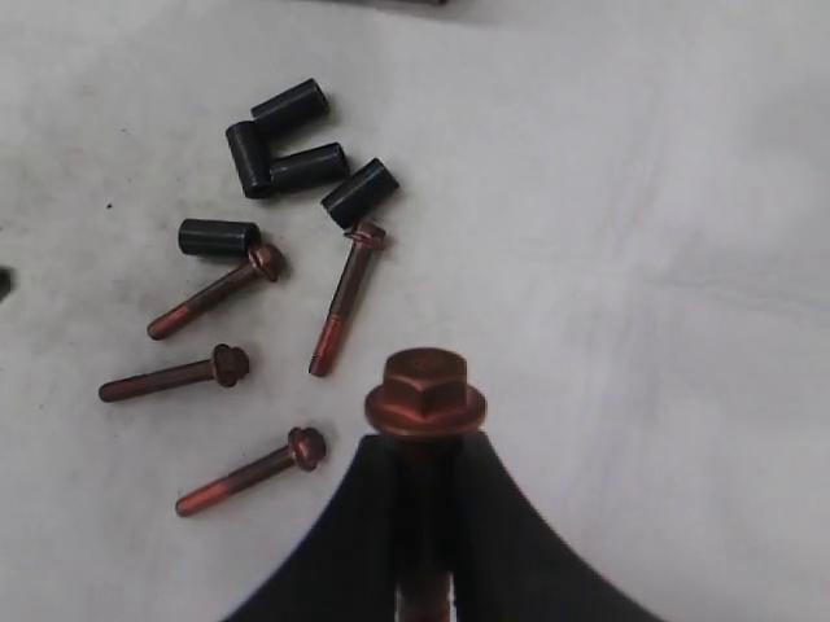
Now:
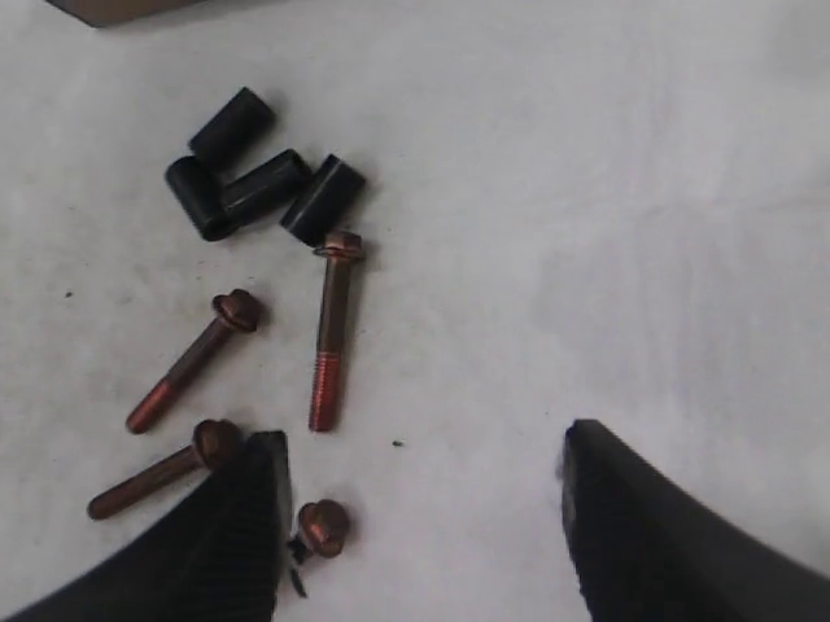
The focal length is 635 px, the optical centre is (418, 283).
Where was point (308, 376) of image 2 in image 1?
[314, 329]
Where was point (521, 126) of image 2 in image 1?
[530, 179]
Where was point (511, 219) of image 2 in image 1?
[505, 250]
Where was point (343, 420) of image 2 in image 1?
[336, 371]
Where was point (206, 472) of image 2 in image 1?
[215, 385]
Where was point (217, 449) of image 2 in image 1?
[231, 369]
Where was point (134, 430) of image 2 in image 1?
[152, 337]
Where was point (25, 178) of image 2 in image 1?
[83, 89]
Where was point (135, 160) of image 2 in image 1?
[195, 105]
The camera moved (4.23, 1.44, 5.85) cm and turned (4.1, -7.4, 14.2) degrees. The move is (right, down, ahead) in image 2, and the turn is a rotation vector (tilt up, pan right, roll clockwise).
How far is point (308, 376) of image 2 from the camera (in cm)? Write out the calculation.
In image 1: (314, 329)
Lens distortion: small
Without the rotation = (314, 329) rotated by (-4.1, 7.4, -14.2) degrees = (416, 388)
Disparity in x = 416 - 308 = 108 px
Pixels from centre = 416 - 418 = -2 px
Depth = (focal length * move right - pixels from centre * move ahead) / disparity = (635 * 4.23 - (-2) * 5.85) / 108 = (2686.05 - (-11.7)) / 108 = 2697.75 / 108 = 25.0 cm
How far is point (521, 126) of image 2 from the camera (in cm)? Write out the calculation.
In image 1: (530, 179)
Lens distortion: small
Without the rotation = (530, 179) rotated by (-4.1, 7.4, -14.2) degrees = (590, 188)
Disparity in x = 590 - 521 = 69 px
Pixels from centre = 590 - 418 = 172 px
Depth = (focal length * move right - pixels from centre * move ahead) / disparity = (635 * 4.23 - 172 * 5.85) / 69 = (2686.05 - 1006.2) / 69 = 1679.85 / 69 = 24.3 cm
